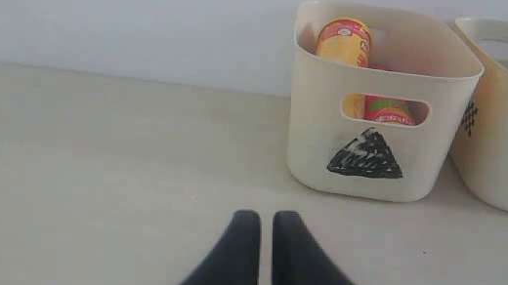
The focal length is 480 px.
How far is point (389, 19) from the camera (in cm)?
61.7
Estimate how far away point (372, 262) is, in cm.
40.4
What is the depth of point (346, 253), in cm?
41.0
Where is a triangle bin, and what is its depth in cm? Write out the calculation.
Position in the image: (309, 145)
Edge pixels: (291, 92), (462, 114)
Apparent size = sqrt((462 - 291)^2 + (114 - 92)^2) = 172 px
Real size: about 15.3 cm
Distance = focal length * real size / apparent size = 480 * 15.3 / 172 = 42.7 cm
